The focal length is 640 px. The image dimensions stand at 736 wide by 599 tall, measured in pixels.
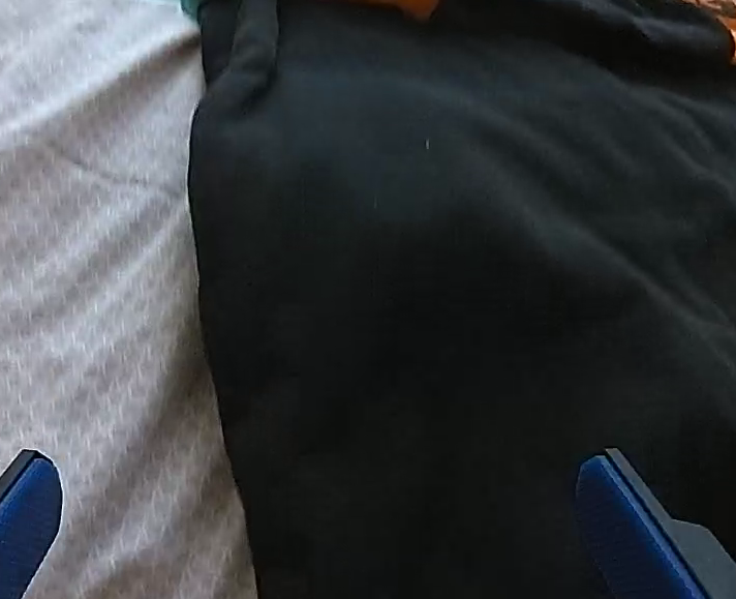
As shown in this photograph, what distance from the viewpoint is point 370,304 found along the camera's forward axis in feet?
0.488

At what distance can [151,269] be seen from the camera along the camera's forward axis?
159mm

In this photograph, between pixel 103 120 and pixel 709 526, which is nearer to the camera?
pixel 709 526

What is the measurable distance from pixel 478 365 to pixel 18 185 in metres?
0.134

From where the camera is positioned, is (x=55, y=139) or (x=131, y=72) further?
(x=131, y=72)

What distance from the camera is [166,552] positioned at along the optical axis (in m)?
0.133

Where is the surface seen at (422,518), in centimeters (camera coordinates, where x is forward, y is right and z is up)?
(14.0, 1.3, -5.0)

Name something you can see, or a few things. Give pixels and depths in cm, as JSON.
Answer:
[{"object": "small black sweater", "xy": [522, 247], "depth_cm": 16.9}]

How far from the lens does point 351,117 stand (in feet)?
0.579

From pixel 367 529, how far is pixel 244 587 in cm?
3.3

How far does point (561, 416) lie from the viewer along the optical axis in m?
0.158

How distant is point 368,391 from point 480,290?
4.1cm

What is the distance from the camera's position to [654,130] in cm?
23.4

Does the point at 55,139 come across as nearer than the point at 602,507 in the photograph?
No

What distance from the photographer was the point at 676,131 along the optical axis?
0.240 meters

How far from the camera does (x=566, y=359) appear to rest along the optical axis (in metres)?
0.163

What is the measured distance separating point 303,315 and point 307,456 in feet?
0.104

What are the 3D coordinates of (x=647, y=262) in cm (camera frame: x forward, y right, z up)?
(19.9, 9.4, 1.2)
